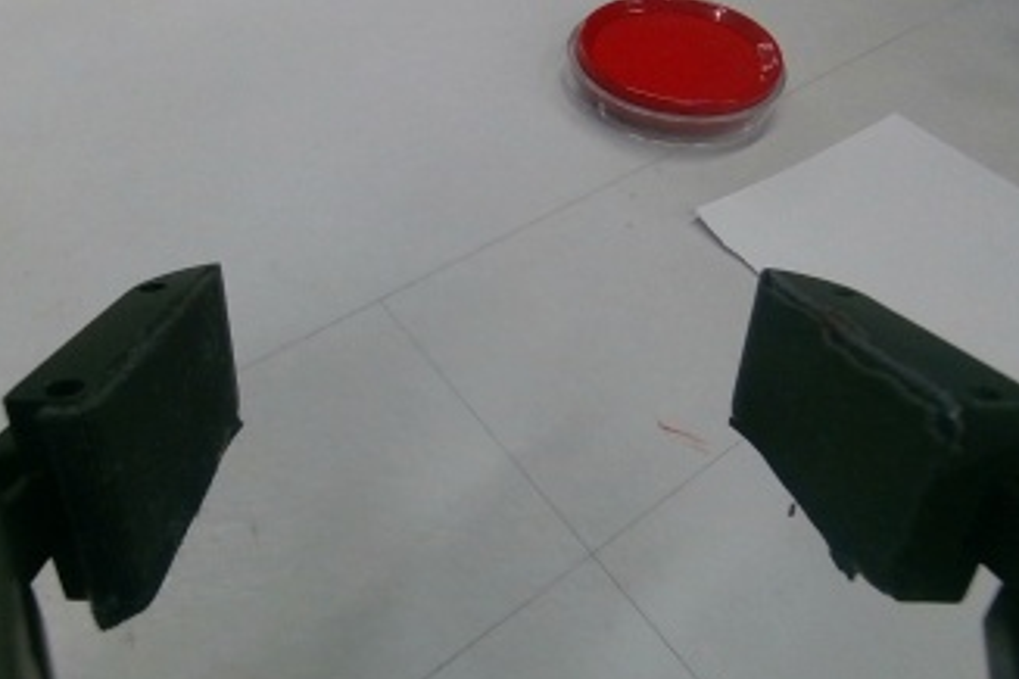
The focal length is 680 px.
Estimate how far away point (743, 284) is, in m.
0.203
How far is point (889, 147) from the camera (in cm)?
24.2
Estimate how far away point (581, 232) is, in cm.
21.5
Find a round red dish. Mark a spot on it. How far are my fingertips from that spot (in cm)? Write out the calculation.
Where the fingertips would meet: at (472, 341), depth ≈ 10.8 cm
Round red dish: at (668, 51), depth ≈ 25.2 cm
Forward = object depth − fingertip depth = 25.2 − 10.8 = 14.4 cm
Right of the fingertips ≈ 8.0 cm
Down from the fingertips ≈ -11.5 cm
Distance = √(forward² + right² + down²) = √(14.4² + 8.0² + (-11.5)²) = 20.1 cm
